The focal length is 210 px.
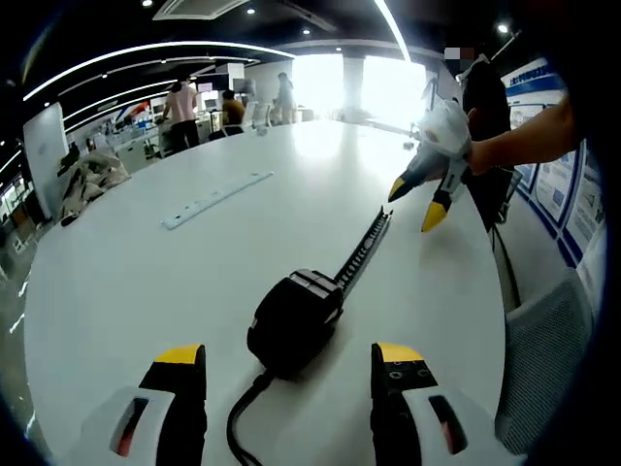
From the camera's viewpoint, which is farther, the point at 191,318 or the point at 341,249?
the point at 341,249

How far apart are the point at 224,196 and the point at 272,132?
803 mm

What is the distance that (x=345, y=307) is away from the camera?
22.0 centimetres

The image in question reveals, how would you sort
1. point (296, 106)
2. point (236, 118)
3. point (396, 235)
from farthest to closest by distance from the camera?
point (296, 106) > point (236, 118) > point (396, 235)

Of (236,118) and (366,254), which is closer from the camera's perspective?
(366,254)

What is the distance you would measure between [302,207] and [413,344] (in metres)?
0.291

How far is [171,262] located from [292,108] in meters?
4.365

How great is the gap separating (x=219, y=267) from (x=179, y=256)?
0.246ft

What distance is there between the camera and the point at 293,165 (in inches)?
22.22

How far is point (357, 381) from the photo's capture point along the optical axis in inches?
6.13

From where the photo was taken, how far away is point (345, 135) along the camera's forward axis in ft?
3.428

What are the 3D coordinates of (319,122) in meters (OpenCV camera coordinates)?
(0.174, -1.005, 1.459)

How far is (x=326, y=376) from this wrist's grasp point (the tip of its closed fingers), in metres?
0.078

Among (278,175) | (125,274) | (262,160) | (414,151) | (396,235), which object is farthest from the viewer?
(414,151)

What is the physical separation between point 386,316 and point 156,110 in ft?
23.052

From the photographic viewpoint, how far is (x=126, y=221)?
342 mm

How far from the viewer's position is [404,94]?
11.259 feet

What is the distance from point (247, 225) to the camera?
0.331 meters

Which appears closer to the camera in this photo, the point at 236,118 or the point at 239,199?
the point at 239,199

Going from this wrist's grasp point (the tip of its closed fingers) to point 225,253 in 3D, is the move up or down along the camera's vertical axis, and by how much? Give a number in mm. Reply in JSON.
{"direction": "up", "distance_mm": 48}

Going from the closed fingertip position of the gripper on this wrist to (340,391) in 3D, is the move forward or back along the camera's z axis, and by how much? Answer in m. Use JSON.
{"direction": "forward", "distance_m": 0.033}

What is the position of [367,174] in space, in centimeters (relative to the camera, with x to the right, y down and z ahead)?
(19.8, -20.7, 54.4)

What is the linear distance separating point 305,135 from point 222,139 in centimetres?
43.4

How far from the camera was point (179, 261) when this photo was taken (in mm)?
263

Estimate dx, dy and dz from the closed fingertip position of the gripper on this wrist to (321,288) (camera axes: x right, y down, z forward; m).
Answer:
(0.012, -0.029, 0.024)

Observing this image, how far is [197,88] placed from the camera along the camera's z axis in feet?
7.841

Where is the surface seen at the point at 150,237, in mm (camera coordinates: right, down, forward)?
(-265, -16, 303)
